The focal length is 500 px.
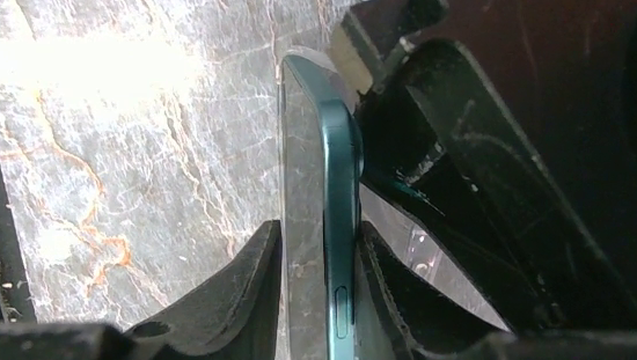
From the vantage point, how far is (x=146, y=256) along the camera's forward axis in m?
0.205

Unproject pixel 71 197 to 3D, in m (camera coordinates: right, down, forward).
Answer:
(-0.094, 0.007, 0.190)

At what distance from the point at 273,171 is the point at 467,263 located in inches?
3.92

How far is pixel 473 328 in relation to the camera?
0.075 m

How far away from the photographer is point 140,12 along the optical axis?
16.2cm

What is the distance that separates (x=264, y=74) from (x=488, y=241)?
0.336 ft

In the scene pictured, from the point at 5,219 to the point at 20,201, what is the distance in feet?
0.038

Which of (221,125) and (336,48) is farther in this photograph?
(221,125)

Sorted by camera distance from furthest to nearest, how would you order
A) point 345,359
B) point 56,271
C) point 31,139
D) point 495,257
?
point 56,271, point 31,139, point 345,359, point 495,257

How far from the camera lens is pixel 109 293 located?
212 millimetres

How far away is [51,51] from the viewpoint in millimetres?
165

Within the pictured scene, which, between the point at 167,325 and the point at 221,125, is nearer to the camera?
the point at 167,325

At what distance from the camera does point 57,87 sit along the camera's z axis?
17.1cm

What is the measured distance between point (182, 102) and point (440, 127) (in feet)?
0.438

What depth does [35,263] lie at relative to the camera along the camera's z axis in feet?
0.661

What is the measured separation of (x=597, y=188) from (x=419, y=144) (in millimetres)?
62

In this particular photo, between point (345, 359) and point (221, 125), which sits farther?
point (221, 125)

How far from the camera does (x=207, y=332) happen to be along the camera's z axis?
0.235ft

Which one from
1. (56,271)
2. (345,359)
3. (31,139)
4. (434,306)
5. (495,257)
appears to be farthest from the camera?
(56,271)

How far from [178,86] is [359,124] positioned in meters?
0.079

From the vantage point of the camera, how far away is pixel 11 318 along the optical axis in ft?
0.703

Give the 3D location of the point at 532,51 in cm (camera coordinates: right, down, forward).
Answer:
(2.4, -1.4, 5.5)

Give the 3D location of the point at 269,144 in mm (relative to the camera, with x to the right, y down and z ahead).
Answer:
(-19, -14, 189)
